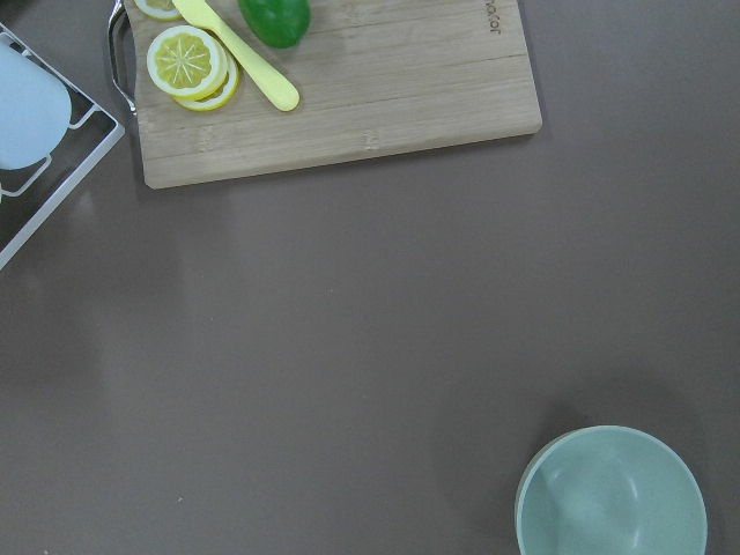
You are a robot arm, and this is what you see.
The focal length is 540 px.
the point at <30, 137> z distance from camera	35.0 cm
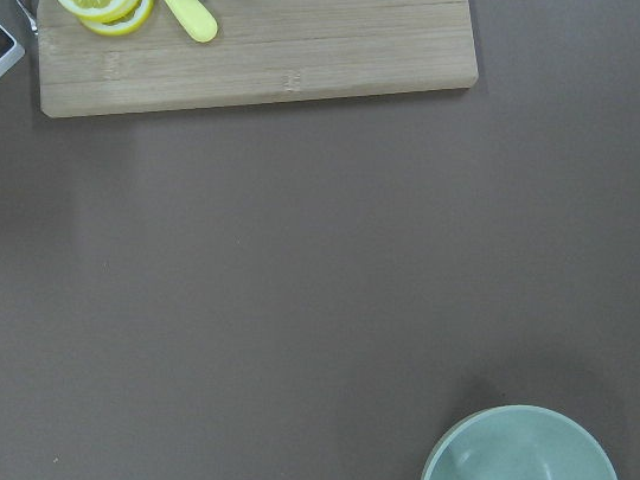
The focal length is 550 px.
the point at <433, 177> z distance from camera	42.9 cm
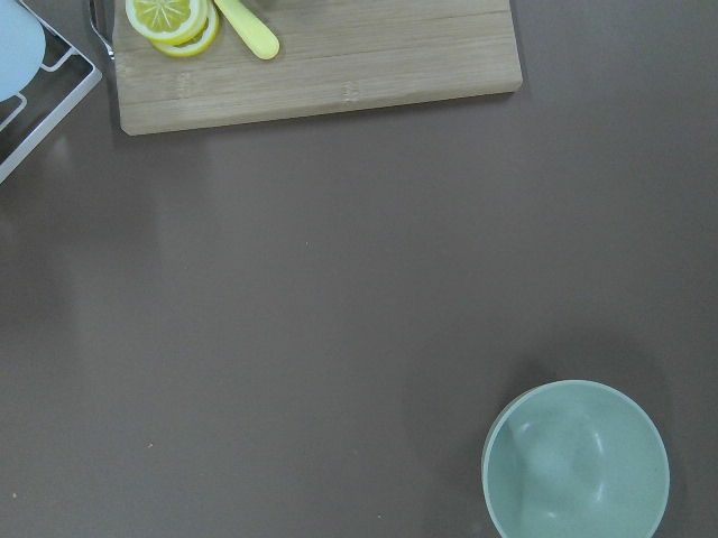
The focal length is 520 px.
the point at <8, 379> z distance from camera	40.9 cm
